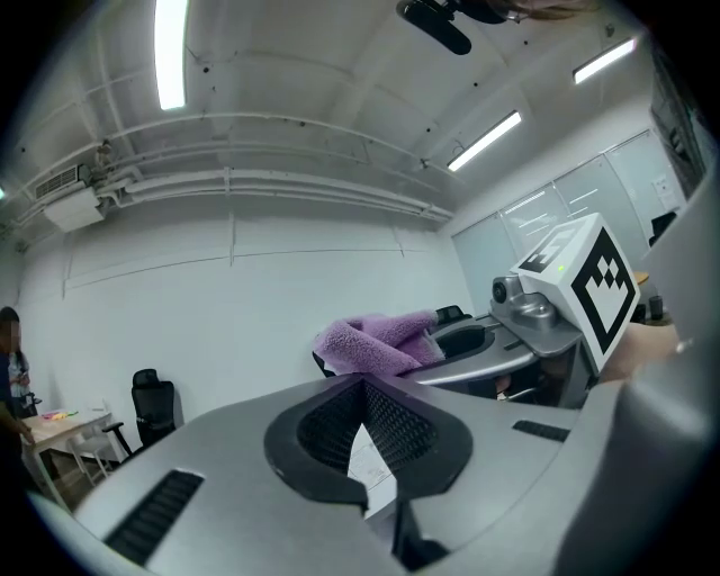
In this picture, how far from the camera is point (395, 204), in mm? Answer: Around 2437 mm.
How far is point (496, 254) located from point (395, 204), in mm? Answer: Around 2072 mm.
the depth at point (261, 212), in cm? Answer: Around 189.9 cm.
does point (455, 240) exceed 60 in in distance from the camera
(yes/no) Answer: Yes.
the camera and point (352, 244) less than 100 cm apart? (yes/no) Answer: No.
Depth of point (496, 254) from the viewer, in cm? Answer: Around 258.8 cm.
